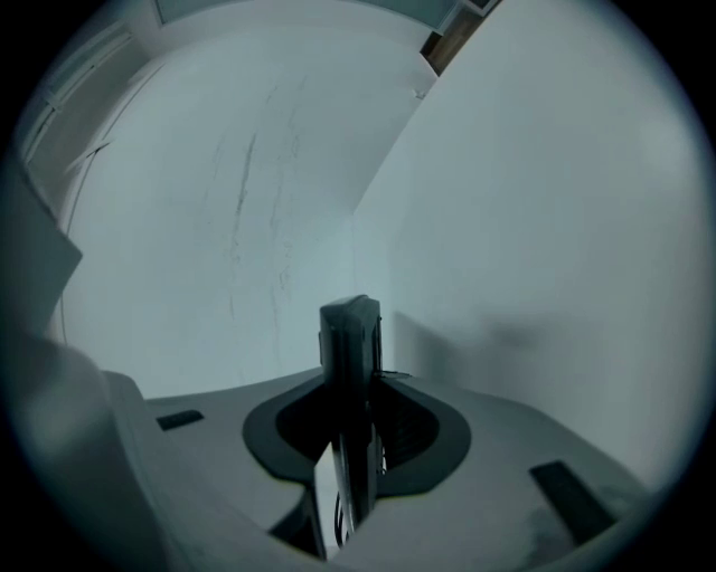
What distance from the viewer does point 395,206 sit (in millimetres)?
231

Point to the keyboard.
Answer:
[349, 359]

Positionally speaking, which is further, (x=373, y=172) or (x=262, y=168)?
(x=373, y=172)

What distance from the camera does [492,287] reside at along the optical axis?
0.346ft

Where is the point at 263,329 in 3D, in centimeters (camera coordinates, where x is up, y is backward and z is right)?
(-11.6, -39.6, -24.7)

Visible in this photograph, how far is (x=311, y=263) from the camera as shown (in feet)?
1.436

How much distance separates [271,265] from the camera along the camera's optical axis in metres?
0.410

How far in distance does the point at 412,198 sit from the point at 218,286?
19.02 inches

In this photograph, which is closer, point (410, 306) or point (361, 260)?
point (410, 306)

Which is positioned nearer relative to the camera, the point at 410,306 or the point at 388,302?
the point at 410,306

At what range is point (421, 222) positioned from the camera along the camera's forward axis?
0.181m

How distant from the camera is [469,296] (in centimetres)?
12.7

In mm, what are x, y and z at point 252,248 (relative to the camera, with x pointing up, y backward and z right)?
(95, -399, -282)

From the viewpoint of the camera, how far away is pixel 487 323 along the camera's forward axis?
0.362 ft

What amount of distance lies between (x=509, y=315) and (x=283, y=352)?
461mm

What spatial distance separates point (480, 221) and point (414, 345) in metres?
0.163

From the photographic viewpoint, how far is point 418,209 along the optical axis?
181mm

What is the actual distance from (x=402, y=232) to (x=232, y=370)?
0.522 m
